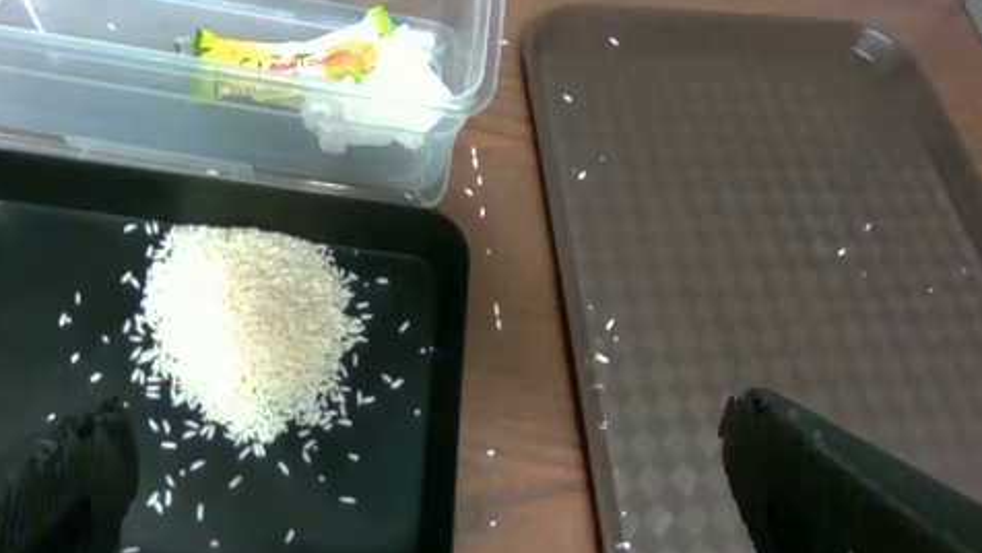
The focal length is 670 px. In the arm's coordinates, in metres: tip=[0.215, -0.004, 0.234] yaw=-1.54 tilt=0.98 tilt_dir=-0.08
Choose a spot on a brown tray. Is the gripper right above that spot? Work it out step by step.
Brown tray: at (789, 263)
Going straight down, the gripper lands at: (340, 526)
Offset right in the picture ≈ 0.259 m
Offset up in the picture ≈ 0.144 m
Picture right, in the arm's axes = (cos(yaw), sin(yaw)) = (cos(-1.54), sin(-1.54)) = (0.031, -1.000)
Picture up, in the arm's axes = (-sin(yaw), cos(yaw)) = (1.000, 0.031)
Move = offset right × picture right + offset up × picture up = 0.259 × (0.031, -1.000) + 0.144 × (1.000, 0.031) = (0.152, -0.255) m
Target = tip + move = (0.215, -0.004) + (0.152, -0.255) = (0.367, -0.259) m
Length of the move = √(0.152² + (-0.255)²) = 0.297 m
Lined up (within 0.02 m)? 0.297 ≥ 0.02, so no
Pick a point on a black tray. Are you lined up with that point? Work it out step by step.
Black tray: at (1, 240)
Going straight down, the gripper lands at: (340, 526)
Offset right in the picture ≈ -0.183 m
Offset up in the picture ≈ 0.129 m
Picture right, in the arm's axes = (cos(yaw), sin(yaw)) = (cos(-1.54), sin(-1.54)) = (0.031, -1.000)
Picture up, in the arm's axes = (-sin(yaw), cos(yaw)) = (1.000, 0.031)
Move = offset right × picture right + offset up × picture up = -0.183 × (0.031, -1.000) + 0.129 × (1.000, 0.031) = (0.123, 0.187) m
Target = tip + move = (0.215, -0.004) + (0.123, 0.187) = (0.338, 0.183) m
Length of the move = √(0.123² + 0.187²) = 0.224 m
Lined up (within 0.02 m)? 0.224 ≥ 0.02, so no
